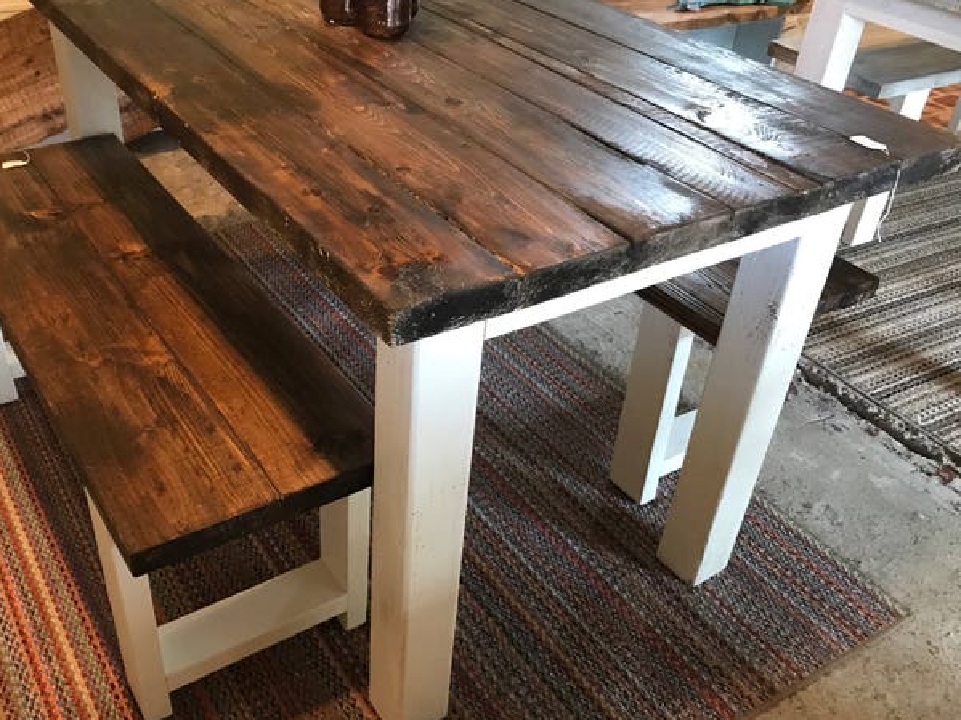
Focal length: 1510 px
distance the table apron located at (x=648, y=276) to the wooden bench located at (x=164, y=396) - 80 cm
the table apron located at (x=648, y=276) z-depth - 231 cm
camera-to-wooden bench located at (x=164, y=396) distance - 247 cm
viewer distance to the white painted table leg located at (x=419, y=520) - 235 cm
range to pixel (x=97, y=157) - 324 cm
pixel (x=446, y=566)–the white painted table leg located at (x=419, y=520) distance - 14 cm
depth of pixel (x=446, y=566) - 245 cm
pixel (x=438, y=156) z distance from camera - 237 cm
